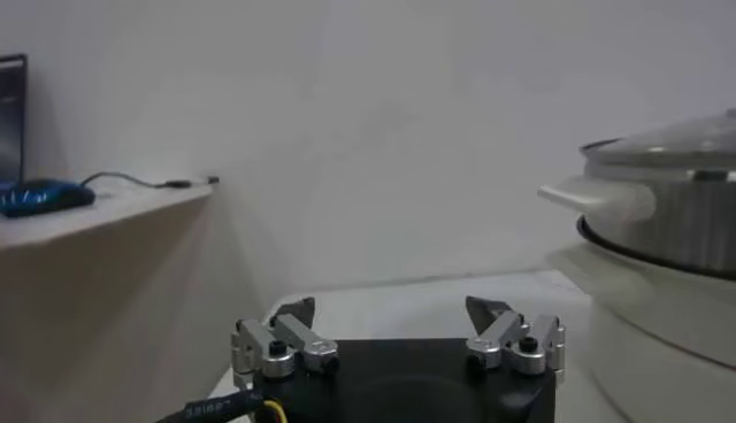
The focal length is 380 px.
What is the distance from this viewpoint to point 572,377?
1.212 ft

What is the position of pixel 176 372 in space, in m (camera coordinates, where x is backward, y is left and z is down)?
(-0.714, 0.372, 0.301)

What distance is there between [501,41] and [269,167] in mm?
424

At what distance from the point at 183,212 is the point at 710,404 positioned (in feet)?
2.29

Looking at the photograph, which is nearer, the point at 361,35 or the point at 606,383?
the point at 606,383

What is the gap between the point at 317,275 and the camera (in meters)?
0.67

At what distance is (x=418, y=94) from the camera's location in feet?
1.99

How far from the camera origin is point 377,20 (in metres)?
0.59

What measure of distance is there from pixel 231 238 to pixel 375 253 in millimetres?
254

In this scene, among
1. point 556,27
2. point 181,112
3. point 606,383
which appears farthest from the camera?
point 181,112

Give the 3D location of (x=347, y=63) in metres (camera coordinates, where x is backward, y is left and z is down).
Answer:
(-0.602, 0.038, -0.241)

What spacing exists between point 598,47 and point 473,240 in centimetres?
35.6

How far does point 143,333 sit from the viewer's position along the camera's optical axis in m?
0.70

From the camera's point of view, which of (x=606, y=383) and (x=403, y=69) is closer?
(x=606, y=383)

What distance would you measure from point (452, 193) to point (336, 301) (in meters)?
0.26

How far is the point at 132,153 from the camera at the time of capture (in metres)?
0.64

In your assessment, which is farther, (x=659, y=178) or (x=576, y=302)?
(x=576, y=302)

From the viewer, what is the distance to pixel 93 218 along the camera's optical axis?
1.280ft

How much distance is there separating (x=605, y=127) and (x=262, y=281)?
63.0 cm

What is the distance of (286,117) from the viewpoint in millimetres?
623

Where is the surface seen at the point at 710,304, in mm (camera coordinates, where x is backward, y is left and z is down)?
(-225, -203, 53)

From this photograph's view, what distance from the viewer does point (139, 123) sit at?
63.5 centimetres

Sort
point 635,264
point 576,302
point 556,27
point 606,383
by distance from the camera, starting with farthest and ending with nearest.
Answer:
point 556,27, point 576,302, point 606,383, point 635,264
